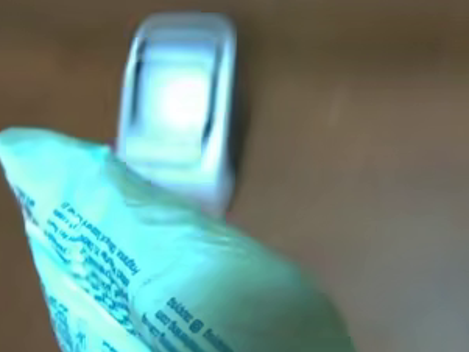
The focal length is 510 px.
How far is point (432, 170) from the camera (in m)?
0.42
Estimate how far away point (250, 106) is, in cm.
47.7
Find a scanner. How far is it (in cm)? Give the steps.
Position in the image: (176, 102)
Opposite edges: (119, 112), (233, 113)
Span in pixels = sqrt((233 - 119)^2 + (113 - 112)^2) = 114 px
Physical span: about 9.1 cm
Depth = focal length * physical span / span in pixels = 510 * 9.1 / 114 = 40.7 cm
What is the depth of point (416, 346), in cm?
37.4
